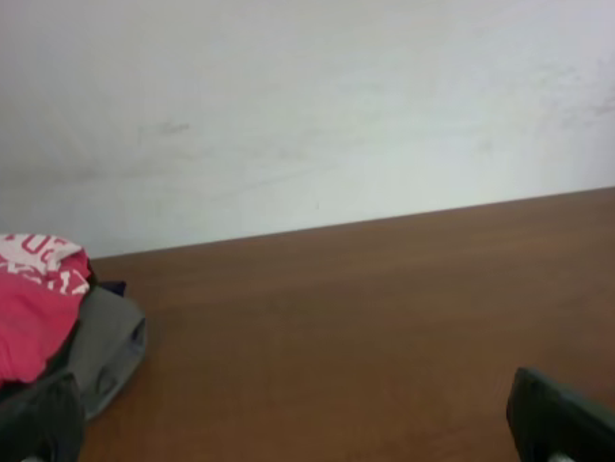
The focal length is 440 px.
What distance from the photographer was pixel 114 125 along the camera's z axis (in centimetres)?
54.7

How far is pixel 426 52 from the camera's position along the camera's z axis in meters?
0.588

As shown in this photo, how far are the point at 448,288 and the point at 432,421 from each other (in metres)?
0.192

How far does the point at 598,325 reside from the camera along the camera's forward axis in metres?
0.437

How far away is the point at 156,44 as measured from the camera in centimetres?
51.8

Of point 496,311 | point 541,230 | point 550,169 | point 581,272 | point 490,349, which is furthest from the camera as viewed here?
point 550,169

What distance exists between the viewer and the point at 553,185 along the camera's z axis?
2.371 feet

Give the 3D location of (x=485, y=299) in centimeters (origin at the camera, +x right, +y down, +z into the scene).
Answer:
(19.4, 7.5, 48.4)

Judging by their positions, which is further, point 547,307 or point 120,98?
point 120,98

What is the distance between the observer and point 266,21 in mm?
532

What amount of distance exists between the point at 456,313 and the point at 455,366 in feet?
0.258

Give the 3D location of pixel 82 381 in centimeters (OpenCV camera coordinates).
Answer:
(-18.2, 12.1, 34.7)

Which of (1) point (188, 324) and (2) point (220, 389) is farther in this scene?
(1) point (188, 324)

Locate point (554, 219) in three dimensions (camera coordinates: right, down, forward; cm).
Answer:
(36.1, -1.7, 64.9)

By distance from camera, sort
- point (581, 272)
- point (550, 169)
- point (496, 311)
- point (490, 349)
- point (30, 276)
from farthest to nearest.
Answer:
point (550, 169) → point (581, 272) → point (496, 311) → point (490, 349) → point (30, 276)

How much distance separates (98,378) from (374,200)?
1.453 ft

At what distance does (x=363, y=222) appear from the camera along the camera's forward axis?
0.669 meters

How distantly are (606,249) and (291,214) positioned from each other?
41.7 centimetres

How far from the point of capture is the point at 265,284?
0.531 metres

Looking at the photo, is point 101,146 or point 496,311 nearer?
point 496,311

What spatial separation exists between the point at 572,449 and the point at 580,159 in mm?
763

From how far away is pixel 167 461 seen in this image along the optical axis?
323 millimetres

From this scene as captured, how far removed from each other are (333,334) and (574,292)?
274 millimetres
